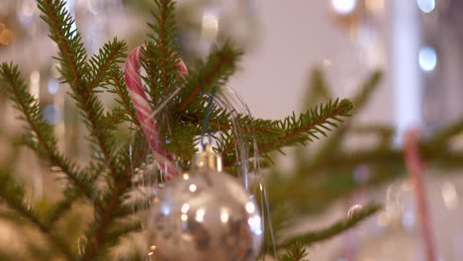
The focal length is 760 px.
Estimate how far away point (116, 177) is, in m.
0.51
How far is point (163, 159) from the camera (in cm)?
45.5
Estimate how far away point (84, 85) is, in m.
0.48
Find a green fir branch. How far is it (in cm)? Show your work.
Pixel: (331, 228)
Endpoints: (278, 248), (380, 208)
Size in pixels = sqrt((380 - 278)**2 + (248 - 208)**2) = 110 px
Physical size ~ 7.6 cm
Distance from the camera = focal length * physical size / size in pixels = 760 * 7.6 / 110 = 52.5 cm
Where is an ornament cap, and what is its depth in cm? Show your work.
Pixel: (207, 159)
Endpoints: (193, 158), (221, 160)
Size in pixels = sqrt((221 - 193)**2 + (160 - 158)**2) = 28 px
Physical size ~ 1.6 cm
Distance from the camera = focal length * physical size / size in pixels = 760 * 1.6 / 28 = 43.4 cm
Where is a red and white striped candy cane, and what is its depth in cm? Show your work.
Pixel: (147, 111)
Endpoints: (133, 50), (166, 179)
Size in pixels = sqrt((166 - 133)**2 + (179 - 50)**2) = 133 px
Physical size ~ 7.9 cm
Distance from the camera = focal length * physical size / size in pixels = 760 * 7.9 / 133 = 45.1 cm
